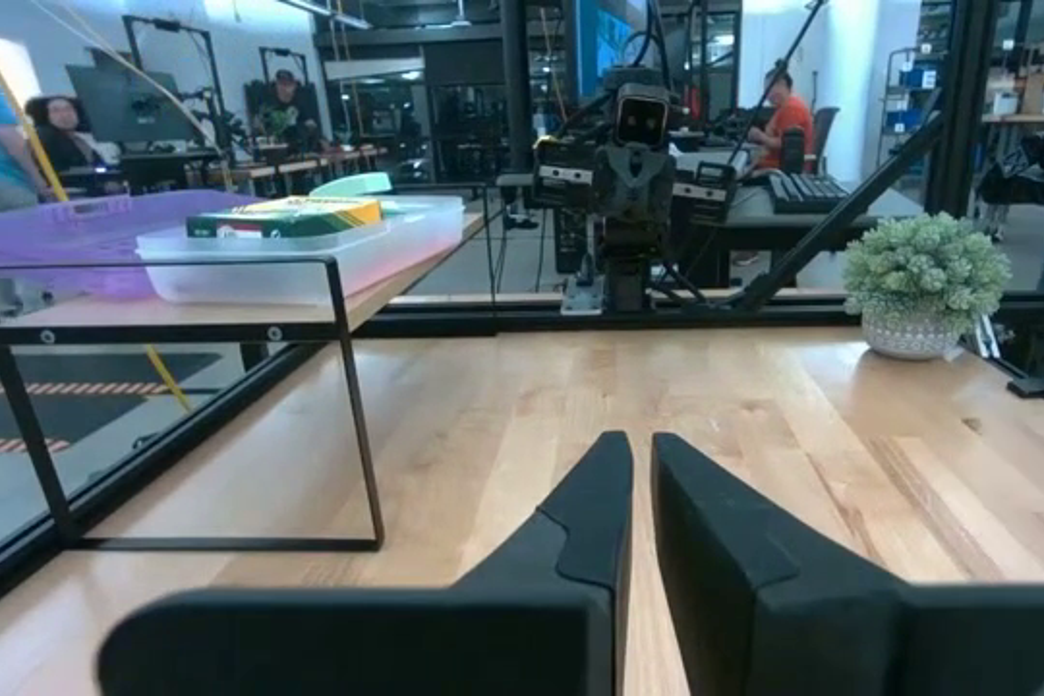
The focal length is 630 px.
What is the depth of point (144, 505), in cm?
41.7
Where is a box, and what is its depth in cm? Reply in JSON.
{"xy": [298, 215], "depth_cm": 36.7}
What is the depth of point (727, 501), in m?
0.078
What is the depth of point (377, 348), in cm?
68.8
